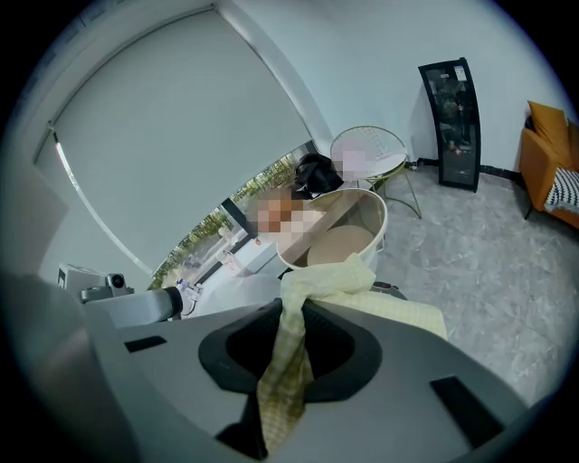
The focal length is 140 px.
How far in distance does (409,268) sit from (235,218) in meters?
1.292

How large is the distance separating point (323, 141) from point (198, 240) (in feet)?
5.073

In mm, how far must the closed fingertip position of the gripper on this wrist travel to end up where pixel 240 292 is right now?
799

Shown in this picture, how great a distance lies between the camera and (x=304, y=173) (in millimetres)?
975

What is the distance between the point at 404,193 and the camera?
44.15 inches

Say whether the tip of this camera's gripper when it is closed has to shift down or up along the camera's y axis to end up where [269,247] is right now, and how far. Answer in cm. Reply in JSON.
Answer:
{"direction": "down", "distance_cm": 5.7}

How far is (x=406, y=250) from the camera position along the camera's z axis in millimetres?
773

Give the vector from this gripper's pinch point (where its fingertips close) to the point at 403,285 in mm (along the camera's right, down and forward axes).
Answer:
(678, 262, 540)

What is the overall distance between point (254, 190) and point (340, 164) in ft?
2.641

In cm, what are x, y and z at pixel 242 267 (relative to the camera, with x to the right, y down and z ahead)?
(-35.0, 25.3, 94.3)

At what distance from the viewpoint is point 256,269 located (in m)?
0.994

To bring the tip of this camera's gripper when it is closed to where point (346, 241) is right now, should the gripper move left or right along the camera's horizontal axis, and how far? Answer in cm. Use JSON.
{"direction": "right", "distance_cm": 39.2}

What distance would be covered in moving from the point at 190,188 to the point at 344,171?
3.542 feet

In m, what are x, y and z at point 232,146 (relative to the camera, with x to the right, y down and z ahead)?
(-0.419, -0.622, 0.844)

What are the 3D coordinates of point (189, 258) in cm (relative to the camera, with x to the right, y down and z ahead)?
(-108.4, 27.6, 124.9)

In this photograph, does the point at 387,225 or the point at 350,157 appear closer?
the point at 350,157

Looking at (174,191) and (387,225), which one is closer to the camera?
(174,191)

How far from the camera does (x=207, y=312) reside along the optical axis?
749 mm

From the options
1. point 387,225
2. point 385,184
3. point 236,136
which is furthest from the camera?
point 385,184

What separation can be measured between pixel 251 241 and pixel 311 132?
43.85 inches

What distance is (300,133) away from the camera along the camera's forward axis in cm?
102.9

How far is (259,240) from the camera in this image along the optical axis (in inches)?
42.79

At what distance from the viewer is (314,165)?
92.8cm

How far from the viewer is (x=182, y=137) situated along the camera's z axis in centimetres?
66.6

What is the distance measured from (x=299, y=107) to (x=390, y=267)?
1.419 metres

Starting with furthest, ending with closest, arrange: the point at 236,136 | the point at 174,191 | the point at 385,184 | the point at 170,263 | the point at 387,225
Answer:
the point at 385,184, the point at 170,263, the point at 387,225, the point at 236,136, the point at 174,191

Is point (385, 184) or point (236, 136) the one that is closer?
point (236, 136)
